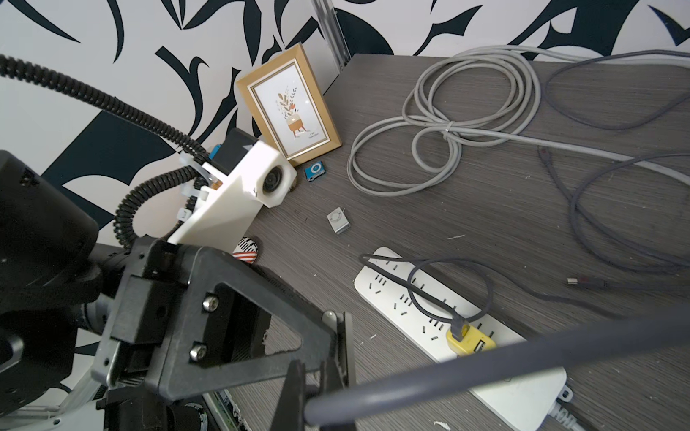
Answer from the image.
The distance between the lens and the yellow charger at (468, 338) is 0.290 m.
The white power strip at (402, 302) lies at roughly 0.373 m from the camera.
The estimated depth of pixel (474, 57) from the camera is 0.552 m.
